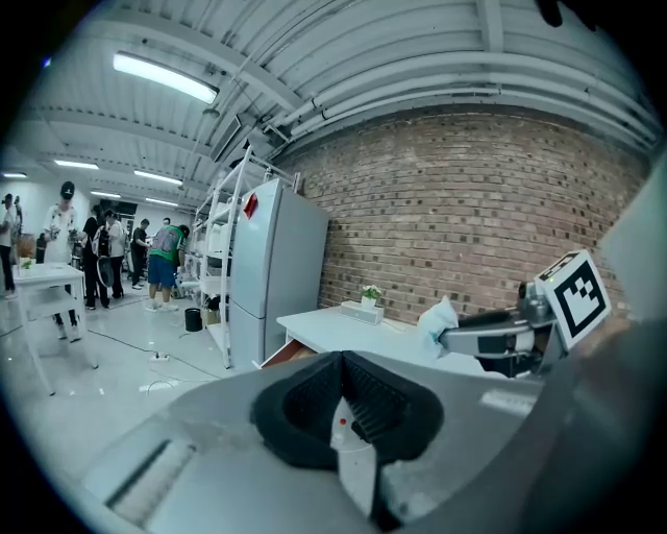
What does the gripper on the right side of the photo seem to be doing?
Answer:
Holding a pale, crumpled cloth-like item
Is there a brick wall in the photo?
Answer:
Yes, there is.
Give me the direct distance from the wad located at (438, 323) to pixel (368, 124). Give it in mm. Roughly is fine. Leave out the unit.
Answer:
1764
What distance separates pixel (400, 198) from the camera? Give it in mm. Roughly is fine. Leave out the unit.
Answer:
1003
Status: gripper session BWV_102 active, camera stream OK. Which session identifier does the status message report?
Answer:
BWV_102
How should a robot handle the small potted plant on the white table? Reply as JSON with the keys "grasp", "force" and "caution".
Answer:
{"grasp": "hold the pot, not the leaves", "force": "gentle", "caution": "keep it upright"}
